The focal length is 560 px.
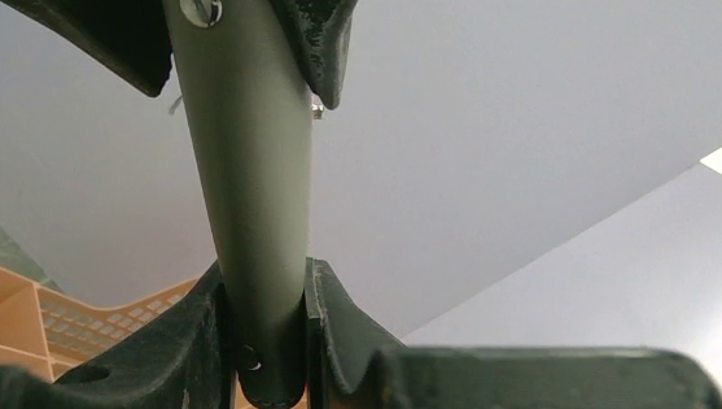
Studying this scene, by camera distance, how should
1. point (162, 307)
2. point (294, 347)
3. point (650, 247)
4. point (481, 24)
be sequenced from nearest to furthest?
point (294, 347)
point (162, 307)
point (481, 24)
point (650, 247)

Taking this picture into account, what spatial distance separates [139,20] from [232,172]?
0.126ft

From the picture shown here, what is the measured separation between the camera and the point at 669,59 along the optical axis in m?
0.79

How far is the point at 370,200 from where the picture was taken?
2.518ft

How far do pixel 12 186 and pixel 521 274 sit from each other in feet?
2.36

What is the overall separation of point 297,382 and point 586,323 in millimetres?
751

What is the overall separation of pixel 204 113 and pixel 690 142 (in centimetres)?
92.4

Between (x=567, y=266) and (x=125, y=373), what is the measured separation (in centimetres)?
86.2

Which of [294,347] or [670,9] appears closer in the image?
[294,347]

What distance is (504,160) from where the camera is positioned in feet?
2.61

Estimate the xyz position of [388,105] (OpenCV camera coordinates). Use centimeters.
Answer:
(3.2, -12.4, 71.6)

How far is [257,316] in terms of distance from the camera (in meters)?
0.11

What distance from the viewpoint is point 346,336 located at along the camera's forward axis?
0.296 ft

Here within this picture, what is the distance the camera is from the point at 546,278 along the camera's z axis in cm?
86.3

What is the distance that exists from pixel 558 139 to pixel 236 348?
74.9 cm

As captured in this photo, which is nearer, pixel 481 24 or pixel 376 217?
pixel 481 24

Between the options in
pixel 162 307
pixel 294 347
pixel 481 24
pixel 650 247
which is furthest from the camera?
pixel 650 247

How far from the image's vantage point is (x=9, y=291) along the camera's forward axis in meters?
0.49

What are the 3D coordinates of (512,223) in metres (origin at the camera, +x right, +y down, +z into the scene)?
(0.216, 0.028, 0.844)

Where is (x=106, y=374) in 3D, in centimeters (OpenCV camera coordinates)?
(-3.4, 2.2, 7.1)

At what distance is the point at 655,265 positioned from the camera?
2.687 feet

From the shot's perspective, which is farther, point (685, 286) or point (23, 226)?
point (685, 286)

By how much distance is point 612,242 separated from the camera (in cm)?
86.3
